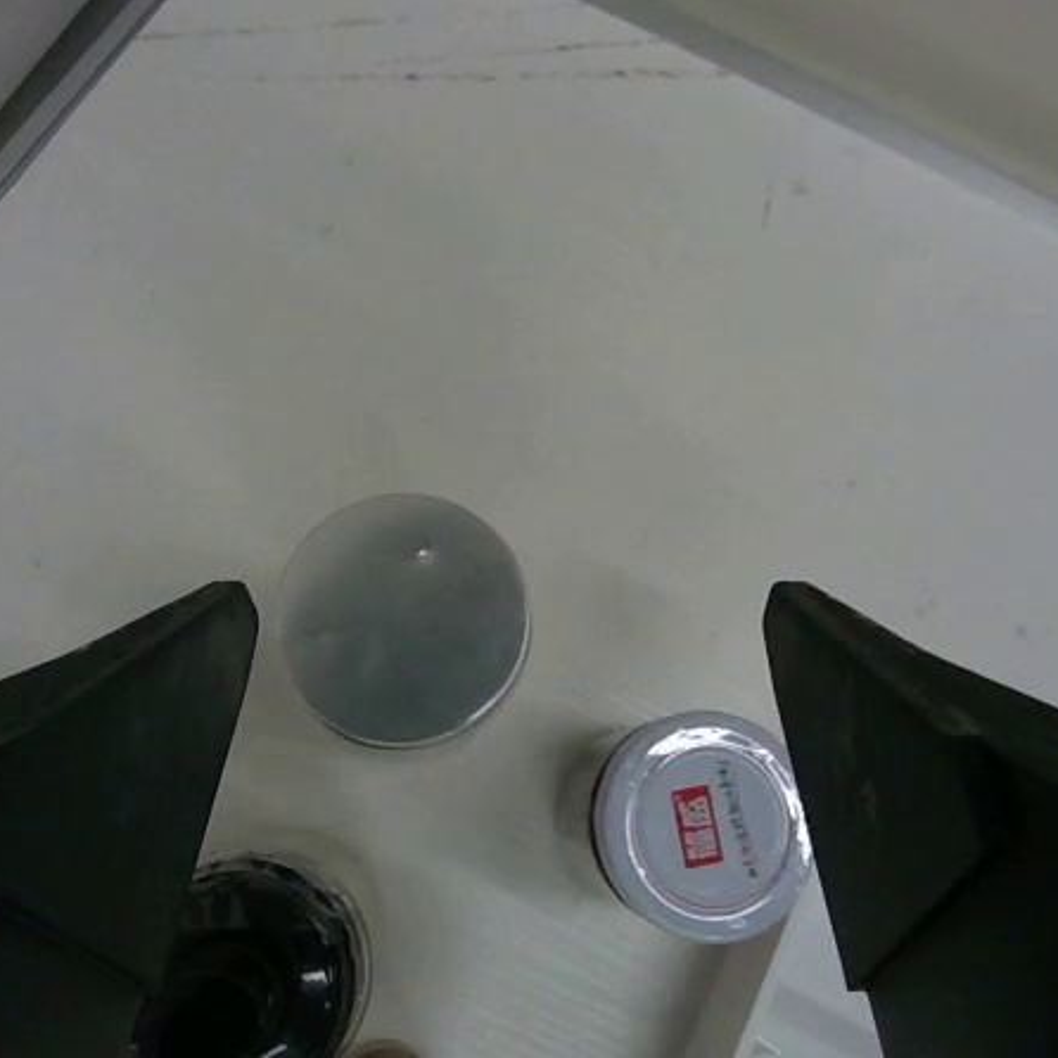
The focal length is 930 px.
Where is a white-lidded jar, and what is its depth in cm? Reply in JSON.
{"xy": [686, 814], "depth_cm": 25.3}
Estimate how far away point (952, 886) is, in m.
0.083
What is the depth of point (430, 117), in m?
0.422
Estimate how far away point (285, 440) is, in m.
0.369
